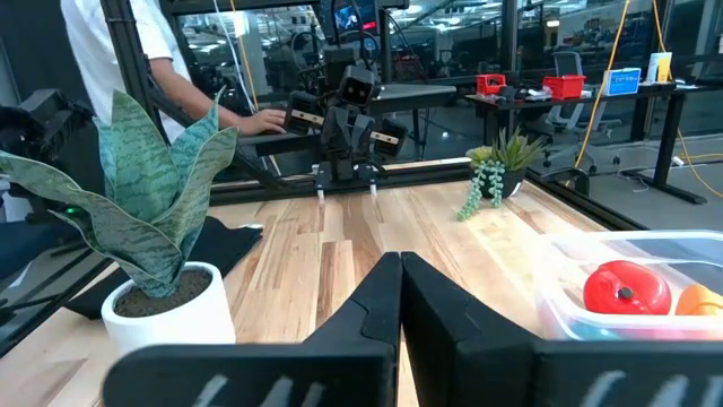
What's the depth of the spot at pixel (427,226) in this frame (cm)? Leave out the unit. 57.9
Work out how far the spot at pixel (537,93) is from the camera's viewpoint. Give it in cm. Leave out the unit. 253.8
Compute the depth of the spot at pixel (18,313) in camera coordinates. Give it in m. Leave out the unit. 0.414
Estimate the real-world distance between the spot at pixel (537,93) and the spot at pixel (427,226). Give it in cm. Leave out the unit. 237.7
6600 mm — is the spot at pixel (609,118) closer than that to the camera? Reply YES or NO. YES.
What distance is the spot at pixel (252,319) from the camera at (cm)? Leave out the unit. 39.4
